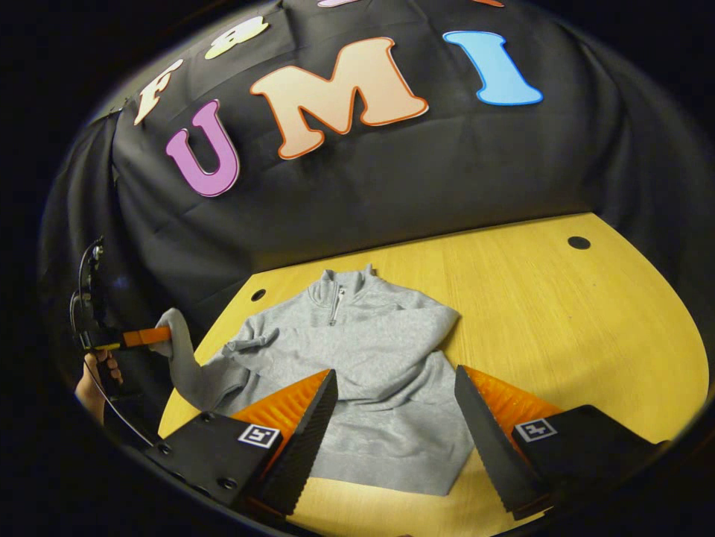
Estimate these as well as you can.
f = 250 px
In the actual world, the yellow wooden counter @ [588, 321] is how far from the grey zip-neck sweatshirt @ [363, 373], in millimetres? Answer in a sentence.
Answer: It's about 344 mm.
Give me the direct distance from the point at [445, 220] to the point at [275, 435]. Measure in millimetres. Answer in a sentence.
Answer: It's about 596 mm.
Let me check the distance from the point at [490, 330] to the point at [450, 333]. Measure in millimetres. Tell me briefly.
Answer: Best guess: 62 mm.
